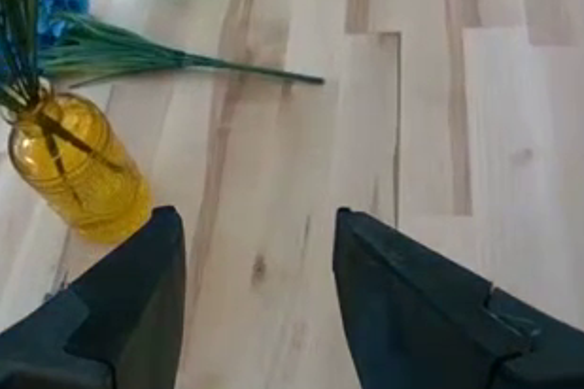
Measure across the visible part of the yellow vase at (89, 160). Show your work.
Physical size ~ 6.0 cm
Edges: (42, 196), (118, 140)
Size in pixels = sqrt((118 - 42)**2 + (196 - 140)**2) = 94 px
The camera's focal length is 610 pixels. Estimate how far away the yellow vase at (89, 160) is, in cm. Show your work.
Depth = focal length * physical size / size in pixels = 610 * 6.0 / 94 = 38.9 cm
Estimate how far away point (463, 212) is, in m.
0.374
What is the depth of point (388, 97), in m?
0.437
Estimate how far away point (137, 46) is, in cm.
51.5
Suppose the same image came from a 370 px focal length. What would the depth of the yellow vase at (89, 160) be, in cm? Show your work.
Depth = focal length * physical size / size in pixels = 370 * 6.0 / 94 = 23.6 cm
